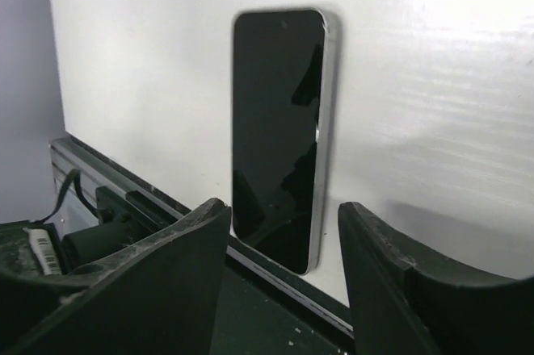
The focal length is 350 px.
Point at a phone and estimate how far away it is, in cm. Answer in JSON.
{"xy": [283, 39], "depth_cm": 18.1}
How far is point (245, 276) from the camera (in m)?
0.26
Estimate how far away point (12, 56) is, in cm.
46.6
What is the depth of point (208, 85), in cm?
24.5
